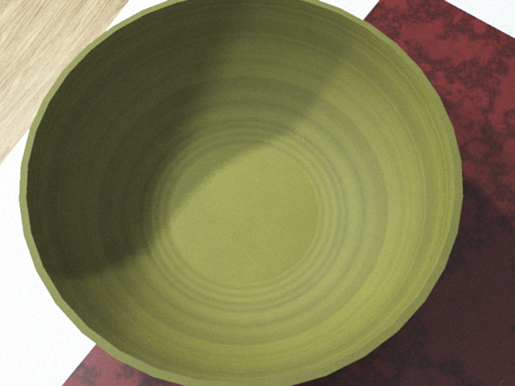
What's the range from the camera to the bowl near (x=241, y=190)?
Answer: Approx. 31.0 centimetres
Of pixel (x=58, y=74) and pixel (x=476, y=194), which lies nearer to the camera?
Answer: Pixel (x=476, y=194)
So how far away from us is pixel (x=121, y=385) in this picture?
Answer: Approx. 27.9 centimetres
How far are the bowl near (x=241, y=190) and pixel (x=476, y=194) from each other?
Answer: Approx. 11.4 centimetres
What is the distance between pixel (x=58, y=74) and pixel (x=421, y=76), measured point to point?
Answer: Approx. 91.9 centimetres
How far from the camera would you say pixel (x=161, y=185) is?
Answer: Approx. 31.0 centimetres
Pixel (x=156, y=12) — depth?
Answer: Approx. 28.8 centimetres
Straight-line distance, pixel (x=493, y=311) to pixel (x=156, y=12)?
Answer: Approx. 20.2 centimetres
